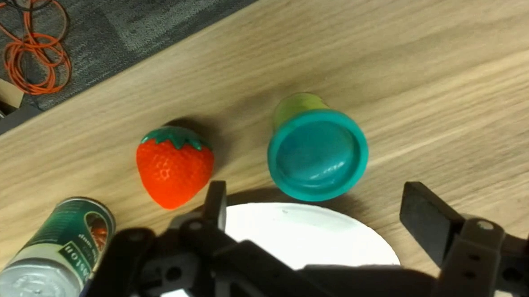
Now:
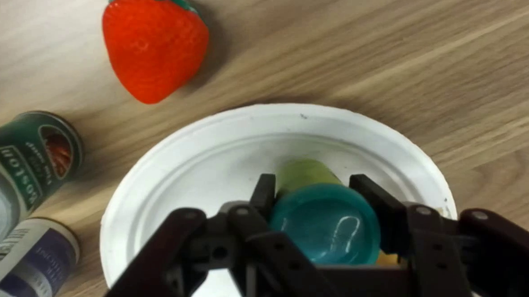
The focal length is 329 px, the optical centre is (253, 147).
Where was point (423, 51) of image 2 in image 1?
[376, 156]
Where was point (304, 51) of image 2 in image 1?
hidden
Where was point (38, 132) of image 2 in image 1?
[85, 221]
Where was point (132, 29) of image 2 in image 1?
[160, 169]
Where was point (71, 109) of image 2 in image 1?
[105, 195]
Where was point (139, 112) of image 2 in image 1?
hidden
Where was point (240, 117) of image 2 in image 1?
[237, 209]
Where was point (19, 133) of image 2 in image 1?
[73, 227]
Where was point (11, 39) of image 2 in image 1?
[61, 148]
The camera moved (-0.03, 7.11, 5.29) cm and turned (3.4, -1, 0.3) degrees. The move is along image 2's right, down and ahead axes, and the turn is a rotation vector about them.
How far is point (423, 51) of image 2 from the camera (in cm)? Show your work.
Match in image 1: (376, 156)
Lens distortion: small
Corrected for the turn = (376, 156) rotated by (-3.4, 1, -0.3) degrees = (383, 175)
Parallax in y = 175 - 51 = 124 px
Pixels from centre = 175 - 147 = 28 px
Depth = (focal length * move down - pixels from centre * move ahead) / parallax = (329 * 7.11 - 28 * 5.29) / 124 = (2339.19 - 148.12) / 124 = 2191.07 / 124 = 17.7 cm
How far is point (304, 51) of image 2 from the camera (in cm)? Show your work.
Match in image 1: hidden, so can't triangulate
Depth ~ 17.4 cm
